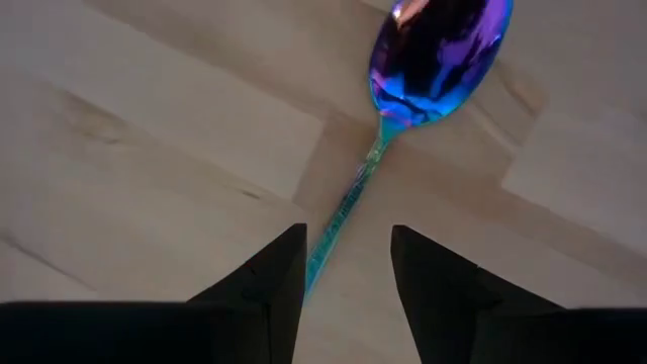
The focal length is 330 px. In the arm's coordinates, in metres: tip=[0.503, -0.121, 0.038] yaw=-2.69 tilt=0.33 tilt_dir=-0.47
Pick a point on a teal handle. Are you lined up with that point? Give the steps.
Teal handle: pixel (319, 256)
Spot straight below the gripper: (366, 220)
Gap right in the picture ≈ -0.022 m
Gap up in the picture ≈ -0.017 m
Picture right, in the arm's axes = (cos(yaw), sin(yaw)) = (cos(-2.69), sin(-2.69)) = (-0.900, -0.436)
Picture up, in the arm's axes = (-sin(yaw), cos(yaw)) = (0.436, -0.900)
Move = gap right * picture right + gap up * picture up = -0.022 * (-0.900, -0.436) + (-0.017) * (0.436, -0.900) = (0.012, 0.025) m
New position = tip + move = (0.503, -0.121) + (0.012, 0.025) = (0.515, -0.096) m
Length of the move = sqrt(0.012^2 + 0.025^2) = 0.028 m
Lined up (within 0.02 m)? 0.028 >= 0.02, so no
